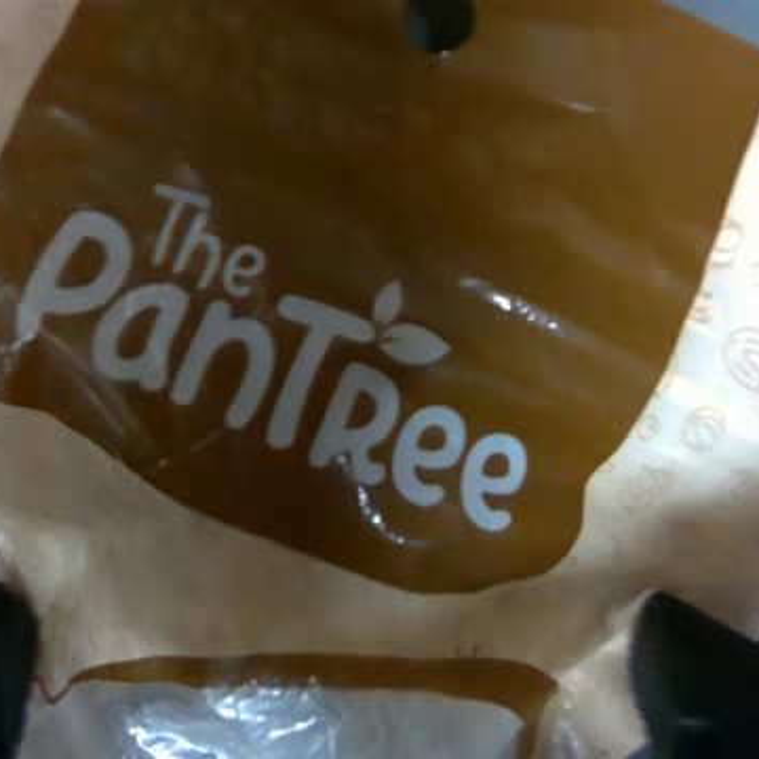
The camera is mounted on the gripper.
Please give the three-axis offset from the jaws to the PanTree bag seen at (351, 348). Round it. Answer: Right: 0 centimetres, then up: 4 centimetres, then forward: 0 centimetres
